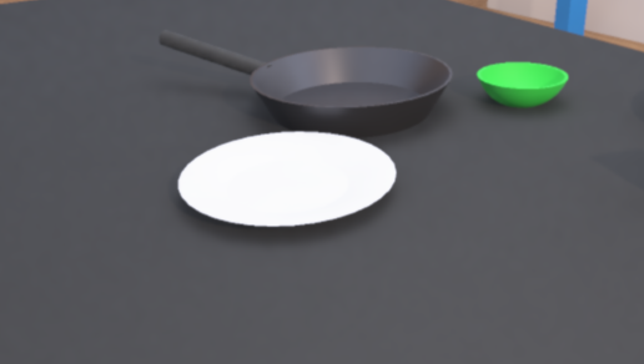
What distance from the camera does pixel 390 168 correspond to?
0.655m

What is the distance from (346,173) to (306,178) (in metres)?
0.039

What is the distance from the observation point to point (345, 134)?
0.762m

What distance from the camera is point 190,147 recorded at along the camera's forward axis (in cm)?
76.2

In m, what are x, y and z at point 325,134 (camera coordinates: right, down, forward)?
(0.003, -0.051, 0.739)

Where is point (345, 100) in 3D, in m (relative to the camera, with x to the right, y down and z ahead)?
(0.028, -0.102, 0.870)

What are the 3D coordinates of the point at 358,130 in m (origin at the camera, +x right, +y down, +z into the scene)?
(0.039, -0.056, 0.757)

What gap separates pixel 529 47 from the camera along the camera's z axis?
1063mm

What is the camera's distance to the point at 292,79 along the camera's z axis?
35.84 inches

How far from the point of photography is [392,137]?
30.12 inches

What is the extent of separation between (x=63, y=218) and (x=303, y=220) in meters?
0.224

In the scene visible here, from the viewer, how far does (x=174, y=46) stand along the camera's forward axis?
0.936m

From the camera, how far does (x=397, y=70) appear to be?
0.916 m

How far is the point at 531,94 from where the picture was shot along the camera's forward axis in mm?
798

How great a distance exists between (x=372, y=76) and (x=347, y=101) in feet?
0.278
